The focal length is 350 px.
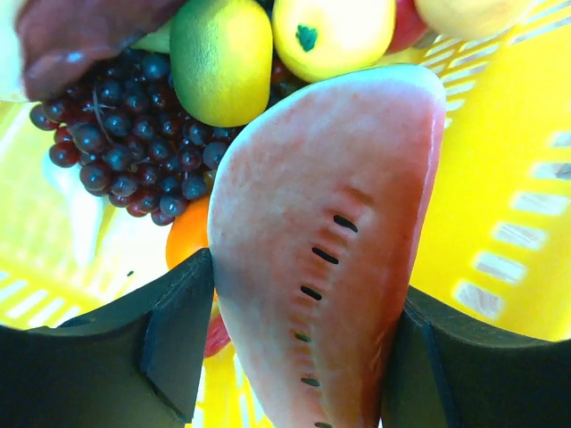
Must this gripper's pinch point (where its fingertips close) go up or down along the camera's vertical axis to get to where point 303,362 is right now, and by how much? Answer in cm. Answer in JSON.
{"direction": "down", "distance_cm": 3.0}

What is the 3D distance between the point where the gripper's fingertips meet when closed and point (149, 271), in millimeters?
194

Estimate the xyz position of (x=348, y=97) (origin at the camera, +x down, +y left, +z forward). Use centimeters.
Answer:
(-3.0, -1.4, 8.6)

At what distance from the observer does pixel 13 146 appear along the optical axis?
26.3 centimetres

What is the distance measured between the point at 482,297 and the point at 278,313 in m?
0.084

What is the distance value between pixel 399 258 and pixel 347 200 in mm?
20

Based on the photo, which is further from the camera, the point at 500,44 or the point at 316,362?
the point at 500,44

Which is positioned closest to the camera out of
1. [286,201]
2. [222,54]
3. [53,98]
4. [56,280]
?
[286,201]

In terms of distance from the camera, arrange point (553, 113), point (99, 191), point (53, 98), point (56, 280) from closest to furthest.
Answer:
point (553, 113) < point (53, 98) < point (99, 191) < point (56, 280)

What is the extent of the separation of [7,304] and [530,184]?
325 mm

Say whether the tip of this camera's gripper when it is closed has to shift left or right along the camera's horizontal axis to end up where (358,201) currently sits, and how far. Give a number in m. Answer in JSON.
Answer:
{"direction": "right", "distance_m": 0.019}

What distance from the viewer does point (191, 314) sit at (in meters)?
0.112

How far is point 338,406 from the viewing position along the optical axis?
0.115 meters

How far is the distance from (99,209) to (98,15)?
13.4cm

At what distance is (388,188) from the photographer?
3.45 inches

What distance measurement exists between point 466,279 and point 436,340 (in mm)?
88

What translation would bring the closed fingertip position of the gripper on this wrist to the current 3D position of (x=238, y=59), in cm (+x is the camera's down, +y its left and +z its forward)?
(-10.4, 2.8, 3.8)

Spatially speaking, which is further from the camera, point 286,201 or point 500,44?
point 500,44

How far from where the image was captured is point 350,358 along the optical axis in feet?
0.350

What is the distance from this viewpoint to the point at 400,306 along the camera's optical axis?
0.095 meters

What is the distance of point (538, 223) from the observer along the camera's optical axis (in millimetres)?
135

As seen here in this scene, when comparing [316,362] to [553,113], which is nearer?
[316,362]

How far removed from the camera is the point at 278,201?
0.104 metres

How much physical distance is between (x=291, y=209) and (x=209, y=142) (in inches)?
6.92

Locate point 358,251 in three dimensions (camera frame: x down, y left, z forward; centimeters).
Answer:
(1.0, -1.8, 9.6)

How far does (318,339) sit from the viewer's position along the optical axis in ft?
0.359

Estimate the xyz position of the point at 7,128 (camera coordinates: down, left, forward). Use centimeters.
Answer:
(-6.6, 21.1, 25.6)
